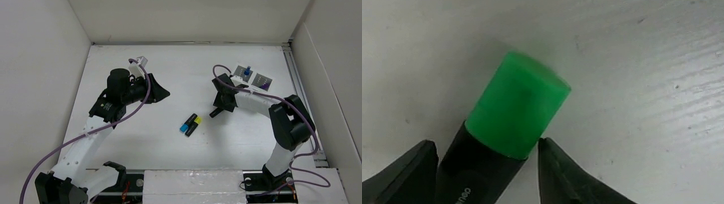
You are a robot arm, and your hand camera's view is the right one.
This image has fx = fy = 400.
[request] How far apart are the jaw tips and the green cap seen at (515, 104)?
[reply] ~0.026 metres
